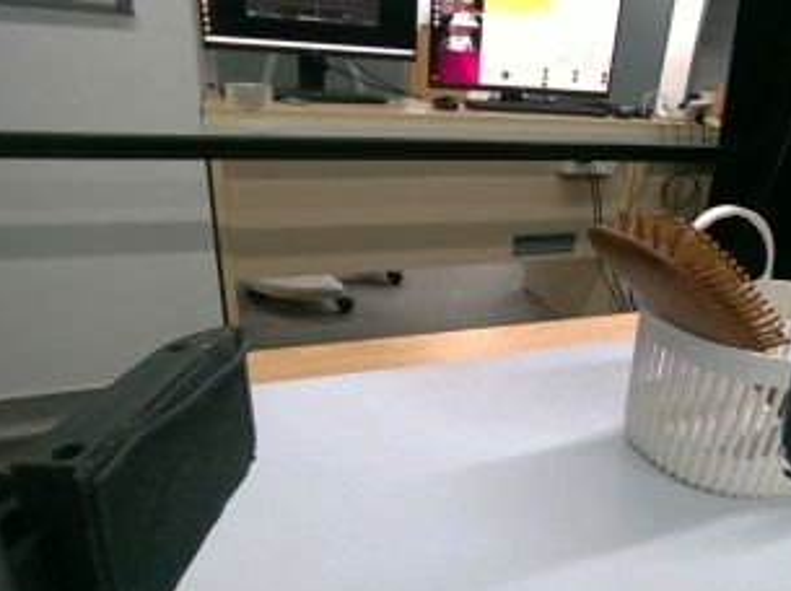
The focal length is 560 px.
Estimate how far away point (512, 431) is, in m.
0.390
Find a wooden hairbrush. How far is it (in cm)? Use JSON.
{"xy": [691, 283], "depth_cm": 27.3}
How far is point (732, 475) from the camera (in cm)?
33.4
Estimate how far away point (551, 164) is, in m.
1.561
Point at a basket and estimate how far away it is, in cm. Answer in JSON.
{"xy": [706, 387], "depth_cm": 31.9}
